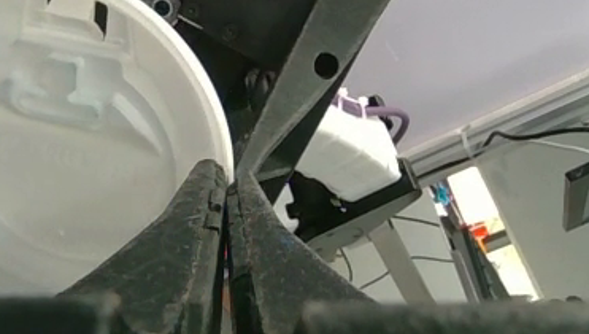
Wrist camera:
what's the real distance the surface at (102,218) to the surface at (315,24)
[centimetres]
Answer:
9
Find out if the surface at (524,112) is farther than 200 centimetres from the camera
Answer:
No
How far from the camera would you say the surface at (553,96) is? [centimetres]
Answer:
79
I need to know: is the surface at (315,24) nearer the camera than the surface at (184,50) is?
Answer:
No
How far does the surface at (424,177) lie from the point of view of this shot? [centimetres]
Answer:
83
